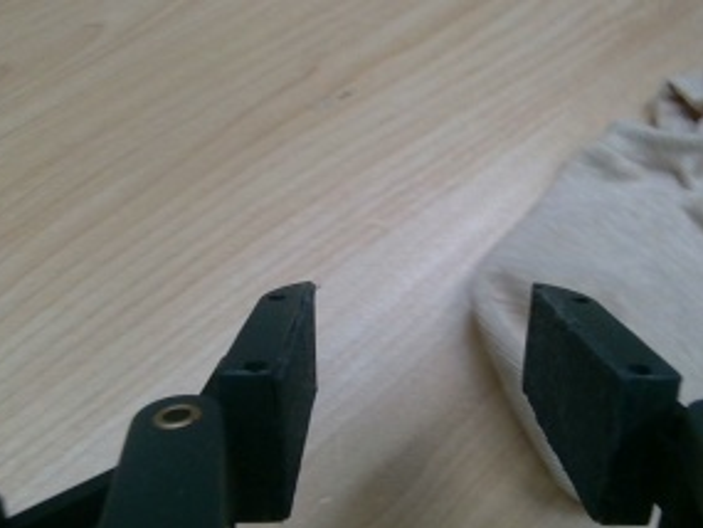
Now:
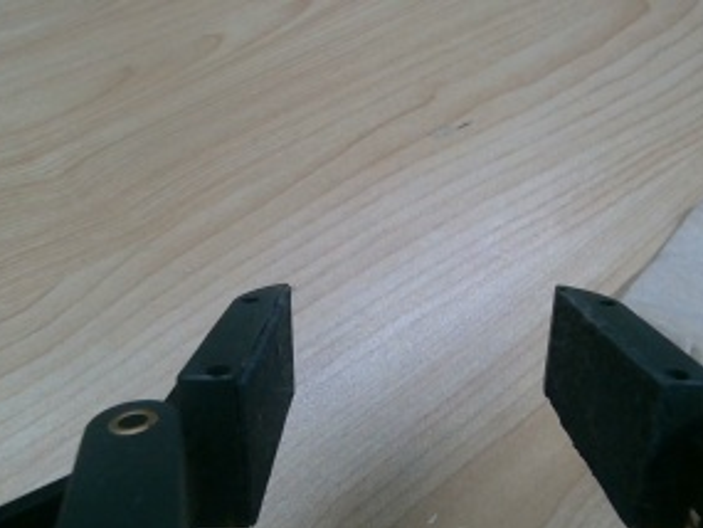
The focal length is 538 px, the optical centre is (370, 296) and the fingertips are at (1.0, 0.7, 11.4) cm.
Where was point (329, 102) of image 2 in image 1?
[210, 83]
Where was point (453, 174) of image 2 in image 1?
[333, 146]
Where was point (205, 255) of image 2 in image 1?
[79, 251]
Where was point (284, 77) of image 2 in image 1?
[165, 62]
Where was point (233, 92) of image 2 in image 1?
[112, 82]
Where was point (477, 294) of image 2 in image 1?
[349, 266]
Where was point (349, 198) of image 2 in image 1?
[226, 180]
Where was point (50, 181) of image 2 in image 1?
out of view
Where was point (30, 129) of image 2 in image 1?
out of view
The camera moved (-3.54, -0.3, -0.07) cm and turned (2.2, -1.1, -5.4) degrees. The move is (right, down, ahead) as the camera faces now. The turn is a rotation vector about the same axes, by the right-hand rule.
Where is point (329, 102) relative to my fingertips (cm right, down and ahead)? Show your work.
Match in image 1: (210, 83)
Lens distortion: small
Without the rotation = (210, 83) rotated by (-2.2, 1.1, 5.4) degrees = (243, 94)
Disparity in x = 243 - 329 = -86 px
Pixels from centre = 243 - 370 = -127 px
Depth = (focal length * move right - pixels from centre * move ahead) / disparity = (538 * (-3.54) - (-127) * (-0.07)) / (-86) = (-1904.52 - 8.89) / (-86) = -1913.41 / (-86) = 22.2 cm
Right of the camera = (x - centre x) * depth / focal length = (329 - 370) * 22.2 / 538 = -1.7 cm
Down from the camera = (y - centre y) * depth / focal length = (102 - 296) * 22.2 / 538 = -8.0 cm
Offset = (right, down, depth) - fingertips = (-1.7, -8.0, 22.2) - (1.0, 0.7, 11.4) = (-2.7, -8.7, 10.8) cm
Between the fingers? no
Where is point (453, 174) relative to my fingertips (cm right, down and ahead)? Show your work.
Match in image 1: (333, 146)
Lens distortion: small
Without the rotation = (333, 146) rotated by (-2.2, 1.1, 5.4) degrees = (357, 166)
Disparity in x = 357 - 453 = -96 px
Pixels from centre = 357 - 370 = -13 px
Depth = (focal length * move right - pixels from centre * move ahead) / disparity = (538 * (-3.54) - (-13) * (-0.07)) / (-96) = (-1904.52 - 0.91) / (-96) = -1905.43 / (-96) = 19.8 cm
Right of the camera = (x - centre x) * depth / focal length = (453 - 370) * 19.8 / 538 = 3.1 cm
Down from the camera = (y - centre y) * depth / focal length = (174 - 296) * 19.8 / 538 = -4.5 cm
Offset = (right, down, depth) - fingertips = (3.1, -4.5, 19.8) - (1.0, 0.7, 11.4) = (2.1, -5.2, 8.4) cm
Between the fingers? no
